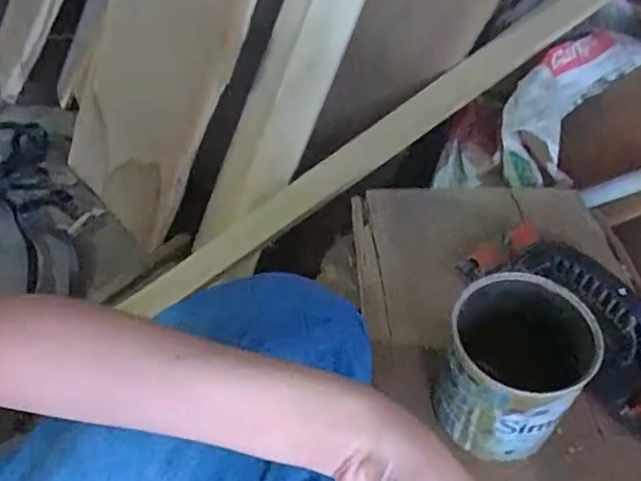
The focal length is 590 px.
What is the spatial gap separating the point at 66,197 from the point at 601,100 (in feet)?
3.00

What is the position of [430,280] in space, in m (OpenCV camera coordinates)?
(0.108, 0.039, 0.571)

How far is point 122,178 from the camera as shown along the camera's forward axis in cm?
106.6

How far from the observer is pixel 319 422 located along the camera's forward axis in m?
0.29

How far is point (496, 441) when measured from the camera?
432 millimetres

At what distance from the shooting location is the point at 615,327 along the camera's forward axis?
1.602 ft

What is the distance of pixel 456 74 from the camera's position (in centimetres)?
77.1

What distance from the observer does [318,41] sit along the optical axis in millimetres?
777

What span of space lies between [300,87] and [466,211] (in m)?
0.33

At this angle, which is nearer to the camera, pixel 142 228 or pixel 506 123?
pixel 506 123

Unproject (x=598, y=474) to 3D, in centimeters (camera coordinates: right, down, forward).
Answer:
(21.8, 18.3, 45.2)

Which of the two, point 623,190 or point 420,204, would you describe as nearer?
point 420,204

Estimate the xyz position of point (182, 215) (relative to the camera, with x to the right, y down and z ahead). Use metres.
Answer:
(-0.232, -0.042, 0.997)

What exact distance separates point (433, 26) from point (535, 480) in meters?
0.64

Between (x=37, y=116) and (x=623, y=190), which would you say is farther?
(x=37, y=116)

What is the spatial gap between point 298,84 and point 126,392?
58.5cm

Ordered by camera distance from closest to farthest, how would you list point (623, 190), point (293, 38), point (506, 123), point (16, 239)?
point (506, 123)
point (623, 190)
point (293, 38)
point (16, 239)

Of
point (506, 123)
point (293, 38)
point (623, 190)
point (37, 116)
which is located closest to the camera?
point (506, 123)

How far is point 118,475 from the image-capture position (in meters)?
0.38

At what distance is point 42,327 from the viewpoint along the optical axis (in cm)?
31.4

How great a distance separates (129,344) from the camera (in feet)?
1.03

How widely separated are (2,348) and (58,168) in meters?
0.92

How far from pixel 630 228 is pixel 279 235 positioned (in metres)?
0.46
